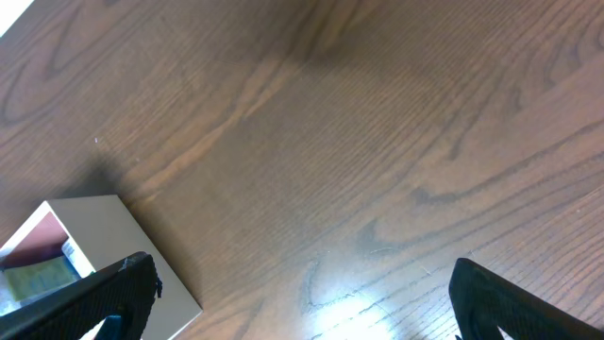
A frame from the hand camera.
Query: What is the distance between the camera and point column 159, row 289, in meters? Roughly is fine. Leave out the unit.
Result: 0.34
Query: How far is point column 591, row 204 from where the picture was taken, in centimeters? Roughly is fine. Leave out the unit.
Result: 29
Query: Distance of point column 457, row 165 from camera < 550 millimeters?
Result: Yep
